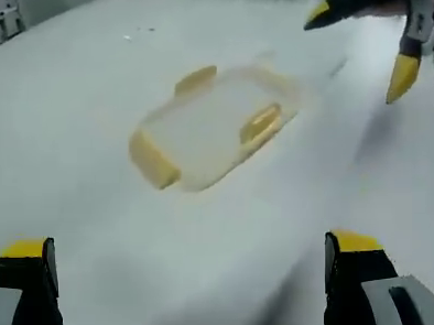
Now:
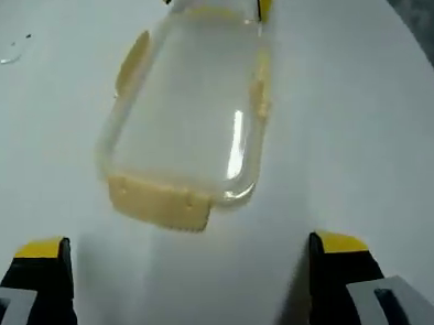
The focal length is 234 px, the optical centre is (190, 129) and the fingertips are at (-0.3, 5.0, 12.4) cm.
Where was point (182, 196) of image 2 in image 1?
[161, 159]
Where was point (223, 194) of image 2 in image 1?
[189, 176]
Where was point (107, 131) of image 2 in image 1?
[152, 113]
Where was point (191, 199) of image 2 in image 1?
[165, 163]
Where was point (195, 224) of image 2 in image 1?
[160, 181]
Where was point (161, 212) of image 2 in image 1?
[146, 164]
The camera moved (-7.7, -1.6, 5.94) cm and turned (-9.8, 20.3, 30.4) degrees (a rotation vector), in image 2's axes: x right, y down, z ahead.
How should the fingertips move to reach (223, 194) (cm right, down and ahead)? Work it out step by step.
In image 1: (189, 176)
Lens distortion: small
Without the rotation = (189, 176) rotated by (9.8, -20.3, -30.4) degrees = (122, 154)
Disparity in x = 122 - 223 = -101 px
Pixels from centre = 122 - 190 = -68 px
Depth = (focal length * move right - pixels from centre * move ahead) / disparity = (234 * (-7.7) - (-68) * 5.94) / (-101) = (-1801.8 - (-403.92)) / (-101) = -1397.88 / (-101) = 13.8 cm
Right of the camera = (x - centre x) * depth / focal length = (223 - 190) * 13.8 / 234 = 1.9 cm
Down from the camera = (y - centre y) * depth / focal length = (194 - 129) * 13.8 / 234 = 3.8 cm
From the fingertips = (right, down, depth) - fingertips = (1.9, 3.8, 13.8) - (-0.3, 5.0, 12.4) = (2.2, -1.2, 1.4) cm
Between the fingers? maybe
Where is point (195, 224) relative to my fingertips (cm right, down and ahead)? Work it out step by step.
In image 1: (160, 181)
Lens distortion: small
Without the rotation = (160, 181) rotated by (9.8, -20.3, -30.4) degrees = (98, 175)
Disparity in x = 98 - 195 = -97 px
Pixels from centre = 98 - 190 = -92 px
Depth = (focal length * move right - pixels from centre * move ahead) / disparity = (234 * (-7.7) - (-92) * 5.94) / (-97) = (-1801.8 - (-546.48)) / (-97) = -1255.32 / (-97) = 12.9 cm
Right of the camera ≈ 0.3 cm
Down from the camera ≈ 5.5 cm
From the fingertips = (right, down, depth) - fingertips = (0.3, 5.5, 12.9) - (-0.3, 5.0, 12.4) = (0.6, 0.5, 0.5) cm
Between the fingers? yes
